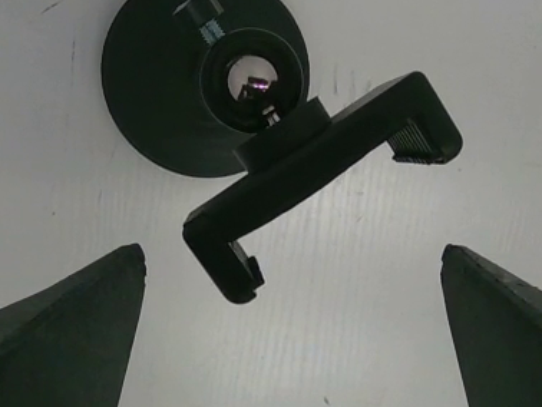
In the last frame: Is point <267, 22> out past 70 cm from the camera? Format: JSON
{"estimate": false}
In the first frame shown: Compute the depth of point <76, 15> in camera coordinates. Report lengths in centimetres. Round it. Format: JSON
{"estimate_cm": 30}
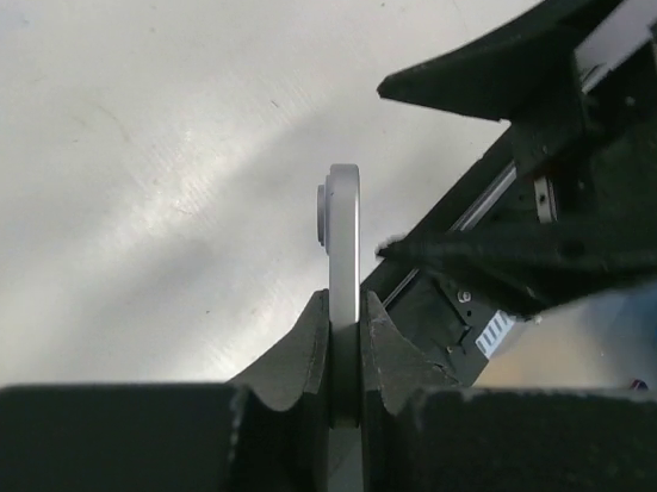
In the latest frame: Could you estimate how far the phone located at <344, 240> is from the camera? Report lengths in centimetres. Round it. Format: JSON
{"estimate_cm": 12}
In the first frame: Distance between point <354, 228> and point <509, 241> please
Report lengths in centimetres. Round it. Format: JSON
{"estimate_cm": 11}
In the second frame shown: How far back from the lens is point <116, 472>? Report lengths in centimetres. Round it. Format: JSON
{"estimate_cm": 3}
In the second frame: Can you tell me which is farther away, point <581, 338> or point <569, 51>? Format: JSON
{"estimate": "point <581, 338>"}
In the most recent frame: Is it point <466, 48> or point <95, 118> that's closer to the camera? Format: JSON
{"estimate": "point <466, 48>"}
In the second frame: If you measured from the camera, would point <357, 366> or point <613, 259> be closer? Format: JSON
{"estimate": "point <357, 366>"}
